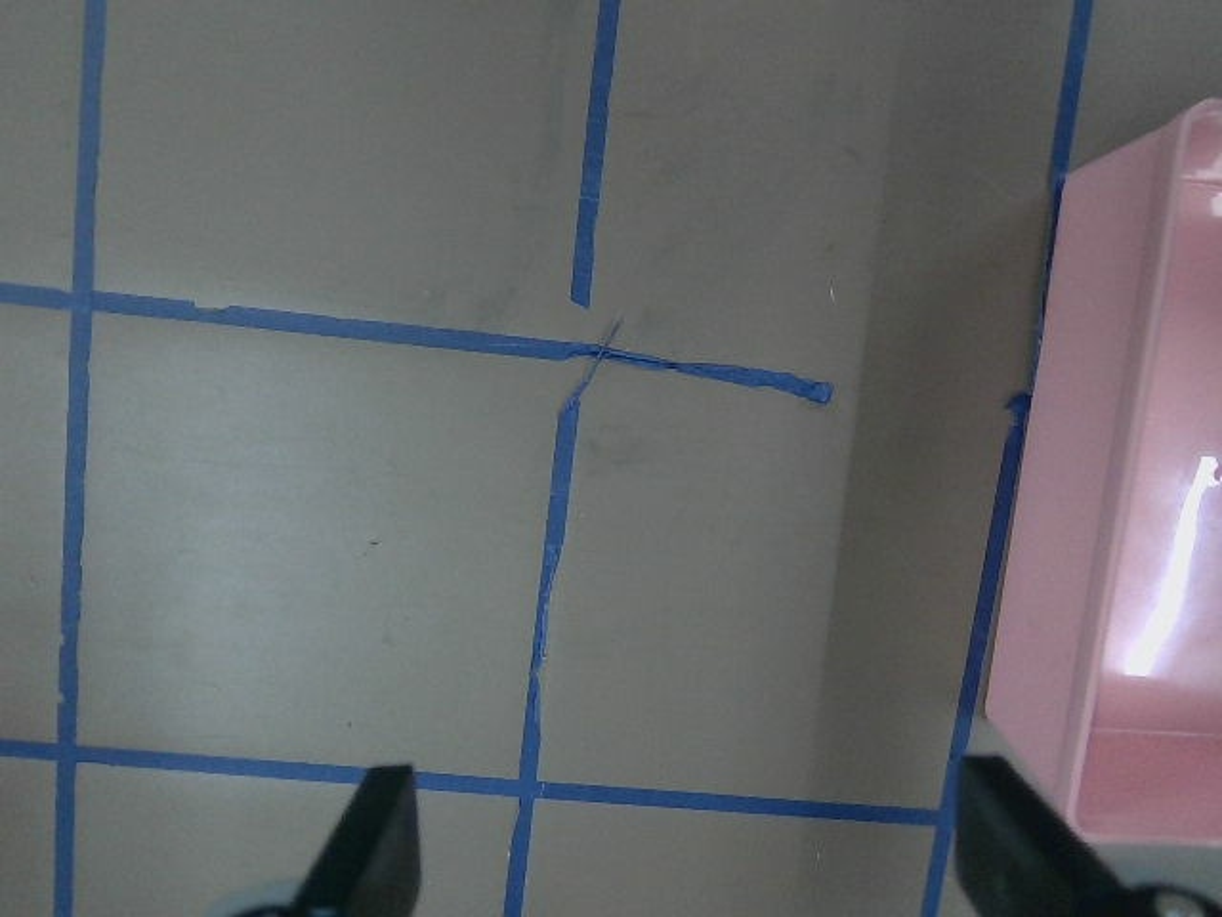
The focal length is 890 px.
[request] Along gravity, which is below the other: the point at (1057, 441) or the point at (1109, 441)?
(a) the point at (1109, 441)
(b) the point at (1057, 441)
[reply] b
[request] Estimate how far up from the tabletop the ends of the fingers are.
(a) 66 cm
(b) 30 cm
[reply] b
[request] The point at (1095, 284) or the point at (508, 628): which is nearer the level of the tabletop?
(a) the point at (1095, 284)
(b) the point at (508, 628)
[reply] b
